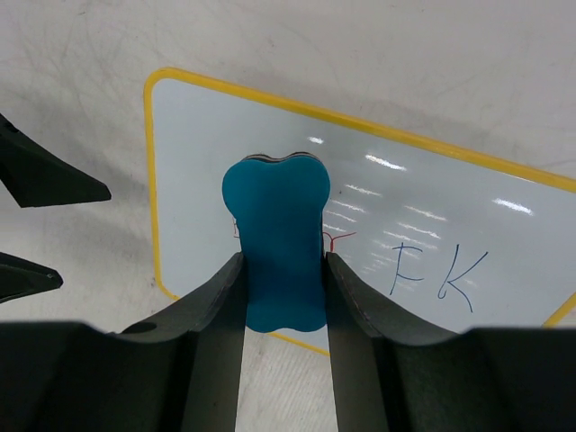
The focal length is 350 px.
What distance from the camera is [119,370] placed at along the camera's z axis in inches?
1.66

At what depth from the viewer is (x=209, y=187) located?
255 mm

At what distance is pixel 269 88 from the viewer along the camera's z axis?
37.0 cm

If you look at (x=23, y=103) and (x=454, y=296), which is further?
(x=23, y=103)

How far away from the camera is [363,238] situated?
0.801 ft

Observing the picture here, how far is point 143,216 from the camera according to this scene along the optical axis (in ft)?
1.21

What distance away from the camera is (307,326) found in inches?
5.95

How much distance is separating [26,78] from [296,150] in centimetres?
36.9

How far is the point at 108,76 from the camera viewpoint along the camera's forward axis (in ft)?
1.27

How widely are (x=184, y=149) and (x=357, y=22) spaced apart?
0.25 meters

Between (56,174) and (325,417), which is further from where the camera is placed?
(325,417)

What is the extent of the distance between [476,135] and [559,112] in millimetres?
81

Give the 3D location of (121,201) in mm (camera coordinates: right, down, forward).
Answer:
(-179, -21, 372)

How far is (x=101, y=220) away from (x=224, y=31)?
0.24 m

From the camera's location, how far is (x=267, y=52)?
375mm

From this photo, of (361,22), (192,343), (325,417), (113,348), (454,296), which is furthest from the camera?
(361,22)

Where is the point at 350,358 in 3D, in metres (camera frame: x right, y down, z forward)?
(0.015, 0.034, 0.086)

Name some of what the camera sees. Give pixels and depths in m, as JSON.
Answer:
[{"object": "blue eraser", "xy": [274, 207], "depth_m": 0.133}]
